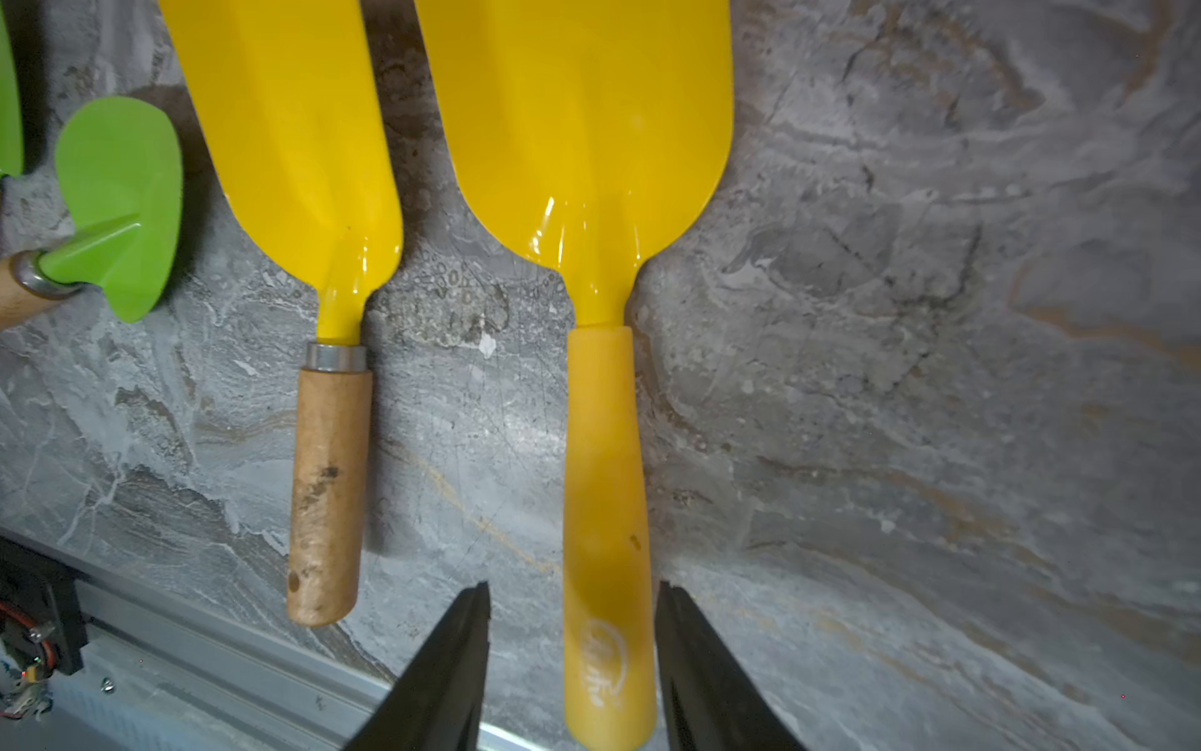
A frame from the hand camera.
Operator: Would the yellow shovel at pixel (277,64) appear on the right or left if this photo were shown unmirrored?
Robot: left
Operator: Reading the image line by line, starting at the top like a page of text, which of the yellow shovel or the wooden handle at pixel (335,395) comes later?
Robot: the wooden handle
